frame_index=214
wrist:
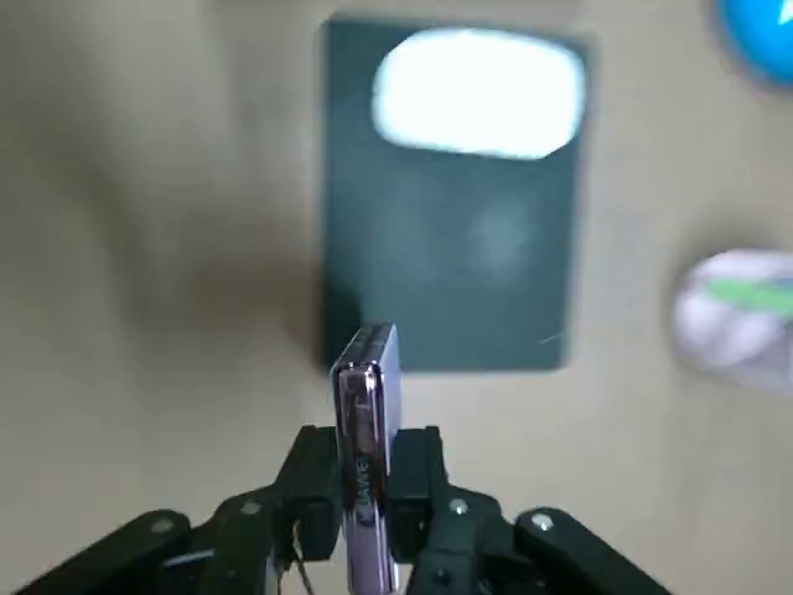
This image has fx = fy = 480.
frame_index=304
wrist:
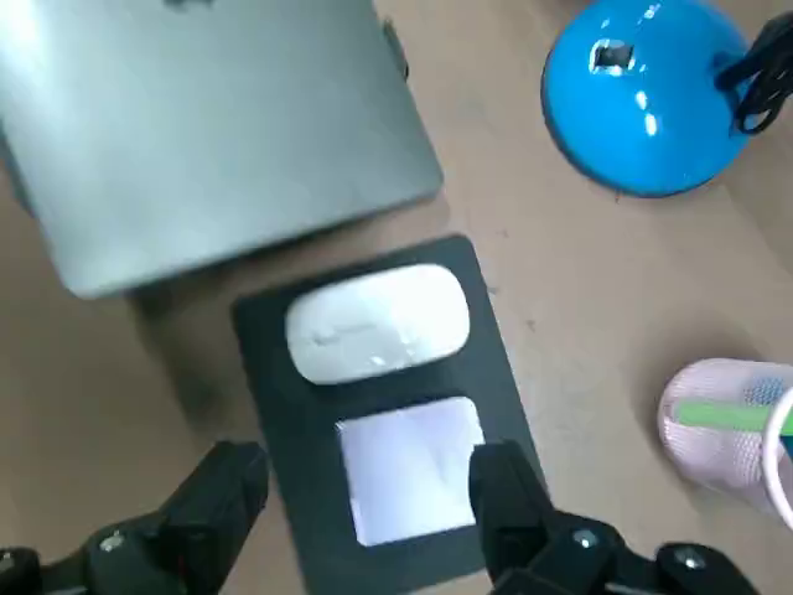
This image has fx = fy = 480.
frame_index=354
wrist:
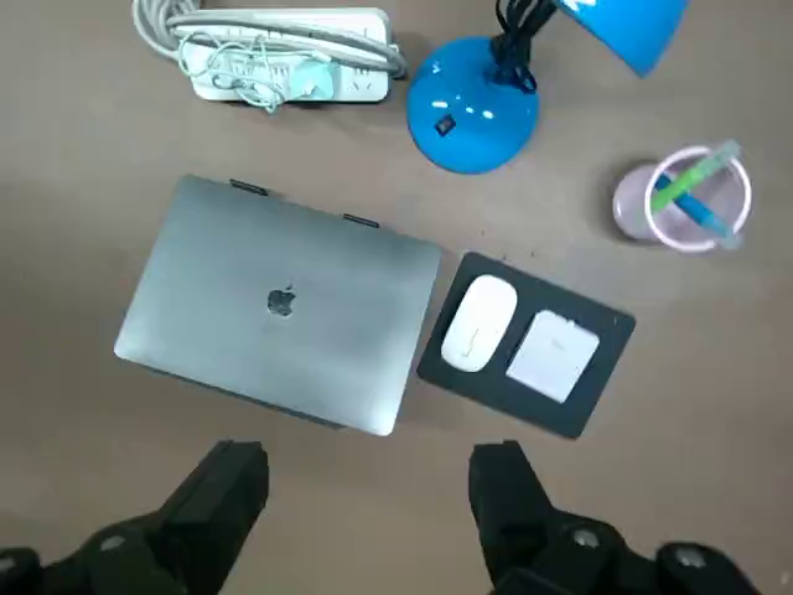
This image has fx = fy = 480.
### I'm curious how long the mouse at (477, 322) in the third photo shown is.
About 4 inches, I think.

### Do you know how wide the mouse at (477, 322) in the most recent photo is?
Best guess: 2 inches.

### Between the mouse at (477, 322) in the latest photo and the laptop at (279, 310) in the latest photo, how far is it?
The distance is about 8 inches.

